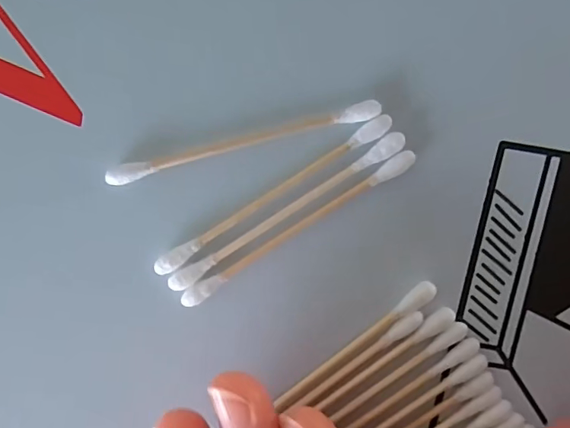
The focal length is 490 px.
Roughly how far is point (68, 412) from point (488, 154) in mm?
141

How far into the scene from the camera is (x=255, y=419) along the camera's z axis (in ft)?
0.350

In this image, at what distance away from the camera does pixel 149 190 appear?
0.128 meters

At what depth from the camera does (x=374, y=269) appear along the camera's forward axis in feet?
0.440

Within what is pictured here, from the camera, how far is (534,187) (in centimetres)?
13.1

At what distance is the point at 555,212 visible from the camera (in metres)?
0.131

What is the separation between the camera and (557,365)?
0.469 feet

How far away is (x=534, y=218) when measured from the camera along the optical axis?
13.2 centimetres

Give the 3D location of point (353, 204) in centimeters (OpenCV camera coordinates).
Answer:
(1.8, -0.3, 12.9)

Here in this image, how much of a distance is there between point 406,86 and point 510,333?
0.074m

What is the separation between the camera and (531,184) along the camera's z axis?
131mm

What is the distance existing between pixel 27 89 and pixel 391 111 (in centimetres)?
9.5

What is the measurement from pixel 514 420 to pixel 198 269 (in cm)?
9.6

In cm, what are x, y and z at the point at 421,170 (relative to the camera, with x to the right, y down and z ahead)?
(3.6, -1.1, 12.9)

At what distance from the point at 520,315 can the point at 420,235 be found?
36 mm

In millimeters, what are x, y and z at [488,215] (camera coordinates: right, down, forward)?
(55, 1, 131)

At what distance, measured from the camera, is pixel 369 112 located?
0.124m
